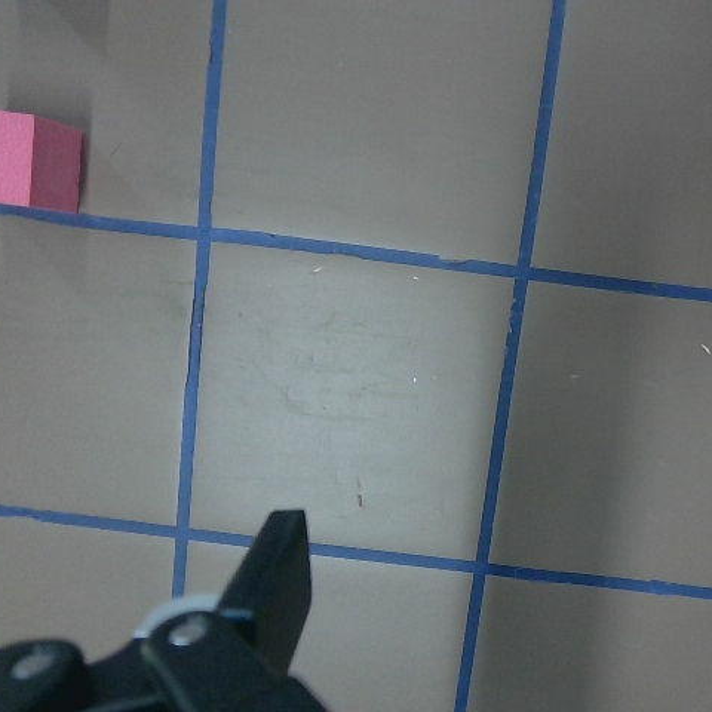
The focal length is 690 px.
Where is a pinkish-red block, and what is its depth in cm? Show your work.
Location: (28, 157)
Edges: (25, 206), (34, 116)
Span in pixels = √((34 − 25)² + (206 − 116)²) = 90 px
Physical span ≈ 5.8 cm
Distance = focal length × physical span / span in pixels = 690 × 5.8 / 90 = 44.5 cm
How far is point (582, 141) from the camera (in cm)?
50.6
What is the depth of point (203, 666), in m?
0.090
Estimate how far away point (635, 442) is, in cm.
53.4
